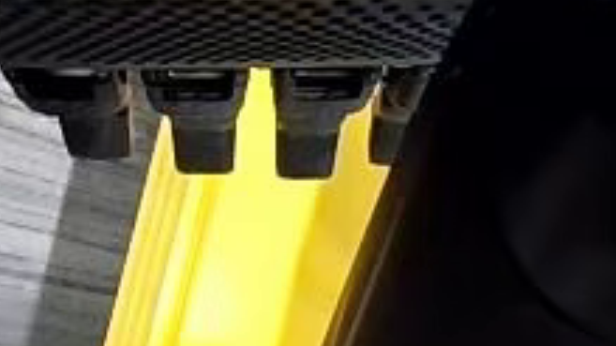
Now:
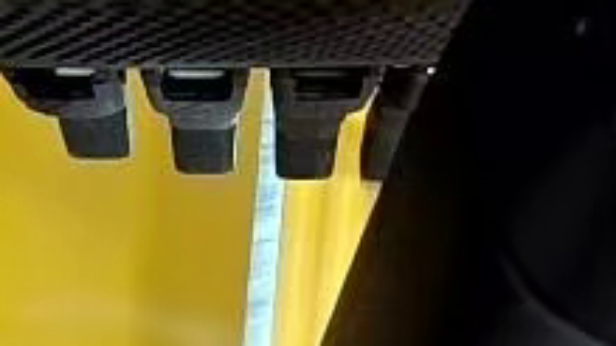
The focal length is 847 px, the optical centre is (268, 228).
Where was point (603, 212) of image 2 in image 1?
on the gripper
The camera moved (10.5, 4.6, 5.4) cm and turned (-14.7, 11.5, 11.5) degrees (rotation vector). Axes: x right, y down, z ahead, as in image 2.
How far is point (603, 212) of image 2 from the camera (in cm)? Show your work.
In image 1: it moves with the camera, so can't triangulate
Estimated depth ≈ 6.5 cm
